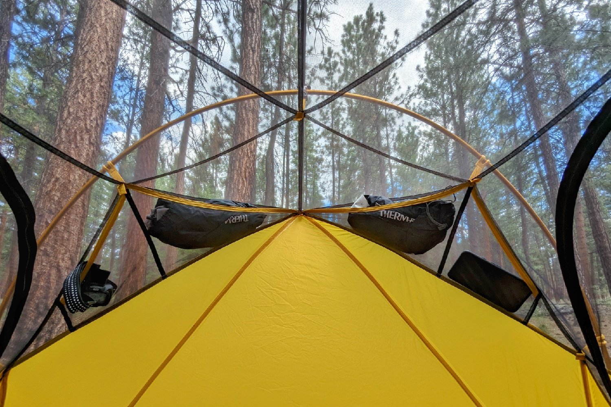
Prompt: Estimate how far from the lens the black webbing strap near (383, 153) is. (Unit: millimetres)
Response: 773

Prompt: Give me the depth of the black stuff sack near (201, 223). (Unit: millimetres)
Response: 773

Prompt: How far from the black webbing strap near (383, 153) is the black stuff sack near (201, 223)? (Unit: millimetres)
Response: 421

